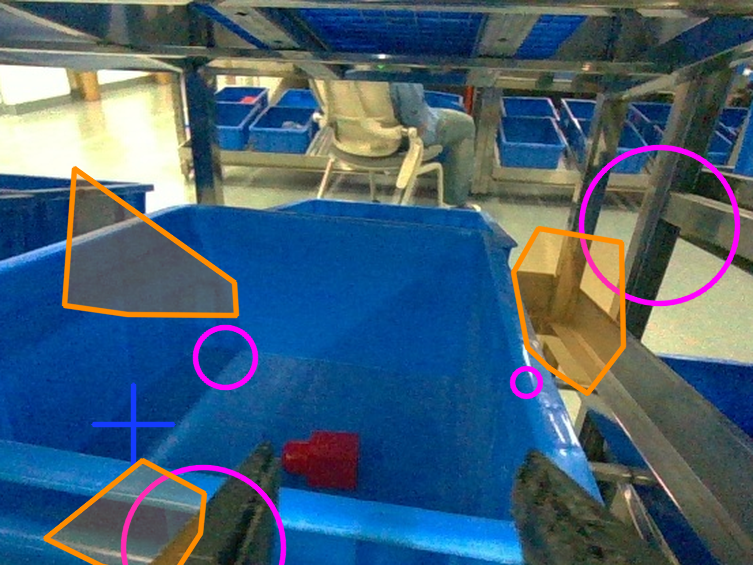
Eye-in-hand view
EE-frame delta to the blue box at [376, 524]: 0.1 centimeters left; 4.7 centimeters down; 2.6 centimeters forward.
